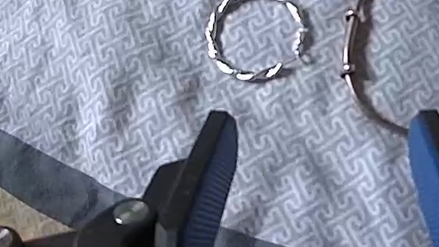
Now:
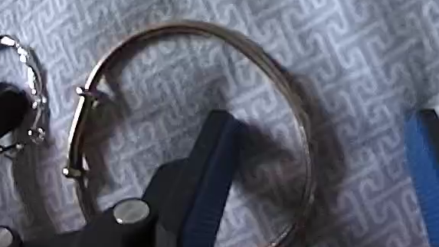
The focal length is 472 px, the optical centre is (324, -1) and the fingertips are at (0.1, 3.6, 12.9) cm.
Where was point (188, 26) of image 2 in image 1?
out of view
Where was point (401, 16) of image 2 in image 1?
out of view
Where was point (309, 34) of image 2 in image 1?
out of view
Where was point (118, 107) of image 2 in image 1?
[370, 23]
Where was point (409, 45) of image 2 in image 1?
out of view
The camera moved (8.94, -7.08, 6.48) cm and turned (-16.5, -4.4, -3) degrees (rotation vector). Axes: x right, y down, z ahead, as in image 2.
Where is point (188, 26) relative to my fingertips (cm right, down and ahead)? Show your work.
In image 1: out of view, so can't triangulate
Estimated depth ≈ 11.7 cm
Right of the camera = (x − centre x) × depth ÷ focal length = (188 − 324) × 11.7 ÷ 472 = -3.4 cm
Down from the camera = (y − centre y) × depth ÷ focal length = (26 − (-1)) × 11.7 ÷ 472 = 0.7 cm
From the fingertips = (right, down, depth) − fingertips = (-3.4, 0.7, 11.7) − (0.1, 3.6, 12.9) = (-3.5, -2.9, -1.2) cm
If I closed now, would that point be between the fingertips? no
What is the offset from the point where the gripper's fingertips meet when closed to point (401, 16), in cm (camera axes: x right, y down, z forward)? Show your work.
In image 1: out of view, so can't triangulate
Estimated depth ≈ 11.5 cm
Right of the camera = (x − centre x) × depth ÷ focal length = (401 − 324) × 11.5 ÷ 472 = 1.9 cm
Down from the camera = (y − centre y) × depth ÷ focal length = (16 − (-1)) × 11.5 ÷ 472 = 0.4 cm
From the fingertips = (right, down, depth) − fingertips = (1.9, 0.4, 11.5) − (0.1, 3.6, 12.9) = (1.8, -3.2, -1.4) cm
If I closed now, would that point be between the fingertips? no
